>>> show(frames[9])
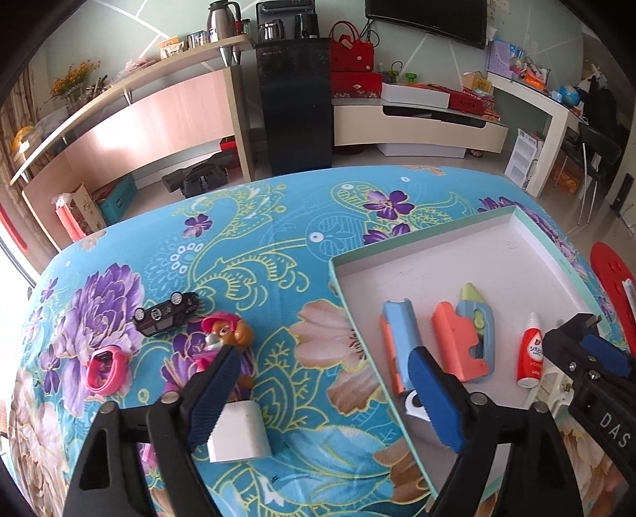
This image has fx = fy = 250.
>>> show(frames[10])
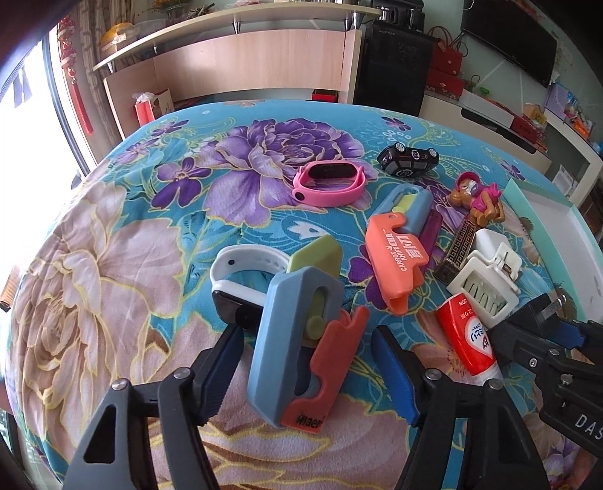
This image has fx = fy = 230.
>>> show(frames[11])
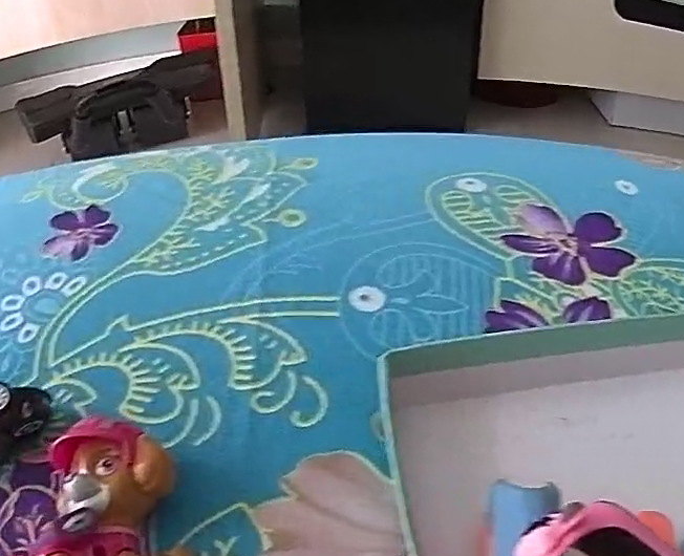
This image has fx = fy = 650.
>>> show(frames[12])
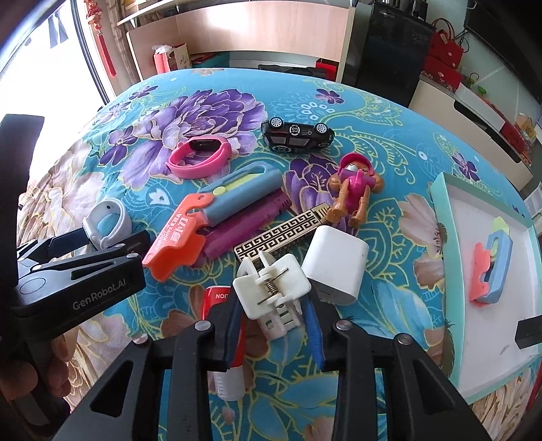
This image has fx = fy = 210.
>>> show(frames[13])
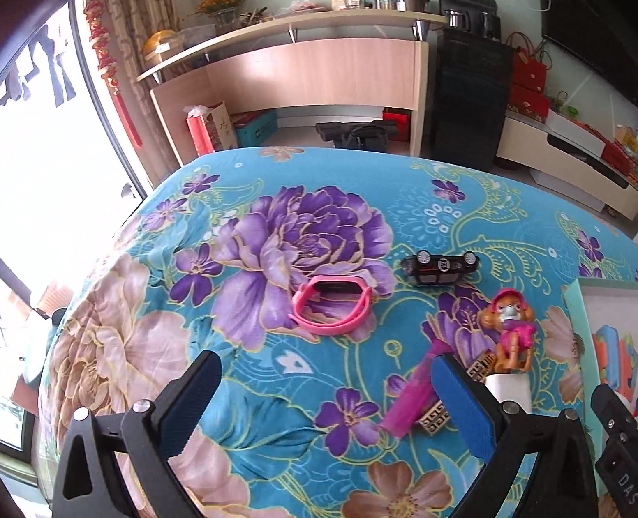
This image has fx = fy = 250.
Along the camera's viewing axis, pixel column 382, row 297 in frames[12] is 13.8 cm out.
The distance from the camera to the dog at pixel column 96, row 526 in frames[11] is 17.3 cm.
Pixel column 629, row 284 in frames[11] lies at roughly 28.7 cm from the camera.
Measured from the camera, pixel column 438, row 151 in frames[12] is 21.3 cm away.
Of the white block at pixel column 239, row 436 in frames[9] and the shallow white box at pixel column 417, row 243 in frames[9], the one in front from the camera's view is the white block.
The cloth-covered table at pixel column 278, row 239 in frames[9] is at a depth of 26.2 cm.
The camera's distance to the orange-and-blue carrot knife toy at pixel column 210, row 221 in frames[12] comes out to 14.4 cm.
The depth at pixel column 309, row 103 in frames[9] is 90.9 cm.
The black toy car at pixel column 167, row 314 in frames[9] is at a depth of 18.5 cm.
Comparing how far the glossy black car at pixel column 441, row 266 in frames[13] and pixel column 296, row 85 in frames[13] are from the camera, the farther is pixel column 296, row 85 in frames[13].
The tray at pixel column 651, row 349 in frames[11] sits 23.9 cm from the camera.
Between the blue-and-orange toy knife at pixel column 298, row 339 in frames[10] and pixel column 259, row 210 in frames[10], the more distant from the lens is pixel column 259, row 210 in frames[10].
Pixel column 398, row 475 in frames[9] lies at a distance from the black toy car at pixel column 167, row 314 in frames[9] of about 22.8 cm.
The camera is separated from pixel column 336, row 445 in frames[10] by 9.0 cm.
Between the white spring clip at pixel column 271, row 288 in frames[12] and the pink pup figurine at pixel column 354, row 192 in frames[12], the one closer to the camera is the white spring clip.
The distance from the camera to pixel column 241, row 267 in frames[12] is 12.7 cm.
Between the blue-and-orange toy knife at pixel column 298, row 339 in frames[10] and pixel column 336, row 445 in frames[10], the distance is 6.5 cm.
